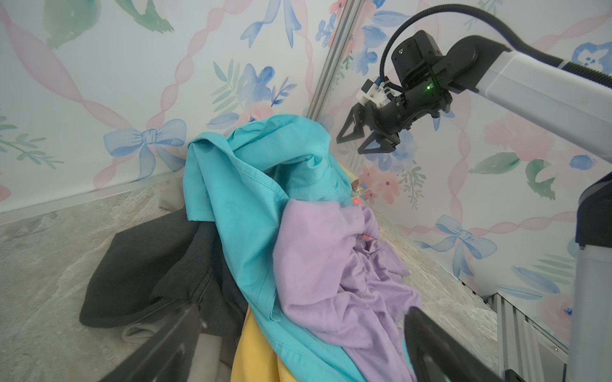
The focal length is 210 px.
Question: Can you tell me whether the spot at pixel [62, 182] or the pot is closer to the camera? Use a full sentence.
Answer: I don't see a pot.

Question: Which is nearest the camera out of the spot at pixel [286, 368] and the dark grey garment? Use a full sentence.
Answer: In the comparison between the spot at pixel [286, 368] and the dark grey garment, the closer to the camera is the spot at pixel [286, 368].

